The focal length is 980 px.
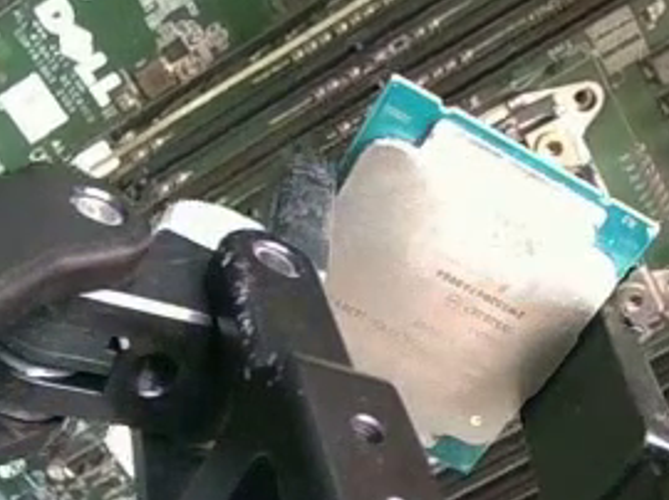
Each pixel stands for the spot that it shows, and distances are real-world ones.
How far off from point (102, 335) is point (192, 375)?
0.011 meters

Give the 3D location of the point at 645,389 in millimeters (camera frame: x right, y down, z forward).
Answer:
(43, 19, 131)

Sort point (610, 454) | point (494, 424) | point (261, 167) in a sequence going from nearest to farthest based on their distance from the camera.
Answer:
point (610, 454) → point (494, 424) → point (261, 167)

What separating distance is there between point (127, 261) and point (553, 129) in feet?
0.528

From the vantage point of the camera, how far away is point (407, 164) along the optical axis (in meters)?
0.135

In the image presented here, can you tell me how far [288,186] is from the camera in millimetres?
140

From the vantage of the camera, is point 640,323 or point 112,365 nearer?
point 112,365

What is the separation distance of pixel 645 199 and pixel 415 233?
5.18 inches

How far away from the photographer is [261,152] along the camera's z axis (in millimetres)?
246

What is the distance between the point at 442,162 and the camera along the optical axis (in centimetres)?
13.6

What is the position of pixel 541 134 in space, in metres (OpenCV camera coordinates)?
(0.051, -0.028, 0.241)

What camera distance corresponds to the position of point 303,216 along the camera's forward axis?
13.1cm

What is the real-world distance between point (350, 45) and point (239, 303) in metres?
0.146

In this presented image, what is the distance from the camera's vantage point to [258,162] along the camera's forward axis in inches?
9.72

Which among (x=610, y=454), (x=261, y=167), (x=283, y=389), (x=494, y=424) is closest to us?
(x=283, y=389)

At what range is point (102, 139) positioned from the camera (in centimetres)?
24.7

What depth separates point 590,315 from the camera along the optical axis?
0.144 meters

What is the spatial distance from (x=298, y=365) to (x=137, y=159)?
165 mm

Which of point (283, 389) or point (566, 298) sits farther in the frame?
point (566, 298)

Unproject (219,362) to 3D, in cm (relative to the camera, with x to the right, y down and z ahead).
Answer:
(-1.2, 1.2, 10.4)

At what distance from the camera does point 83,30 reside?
241 mm

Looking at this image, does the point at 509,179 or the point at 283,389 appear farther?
the point at 509,179

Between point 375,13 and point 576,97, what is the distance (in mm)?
54
